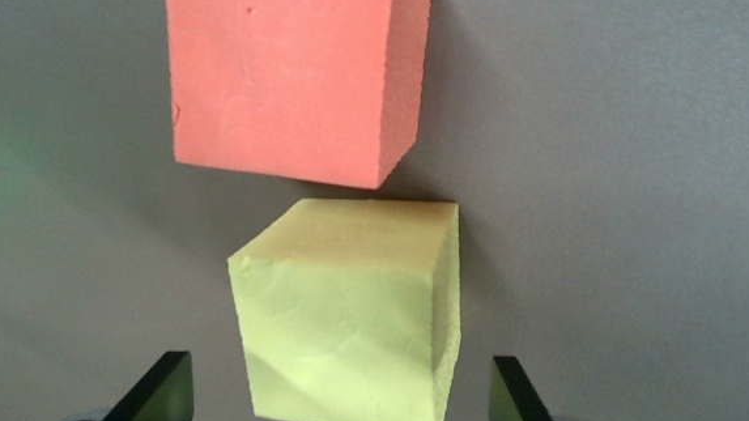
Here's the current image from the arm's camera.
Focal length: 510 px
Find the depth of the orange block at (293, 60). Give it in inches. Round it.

5

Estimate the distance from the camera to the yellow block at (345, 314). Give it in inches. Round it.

6

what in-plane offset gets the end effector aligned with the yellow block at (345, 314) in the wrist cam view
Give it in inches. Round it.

right: 0, then up: 1

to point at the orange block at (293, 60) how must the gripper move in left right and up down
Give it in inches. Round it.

left: 0, then up: 4

